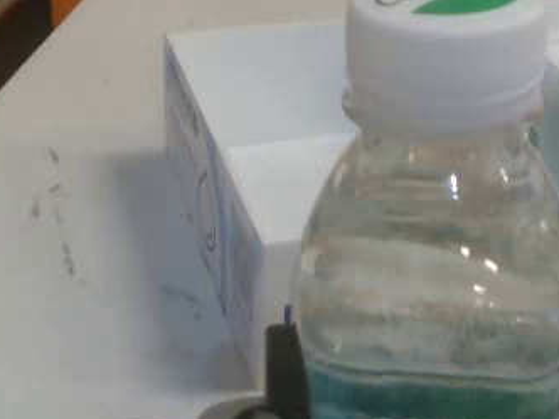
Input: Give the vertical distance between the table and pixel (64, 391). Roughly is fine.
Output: 0 inches
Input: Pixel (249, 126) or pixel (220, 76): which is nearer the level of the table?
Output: pixel (249, 126)
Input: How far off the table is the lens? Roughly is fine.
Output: 12 inches
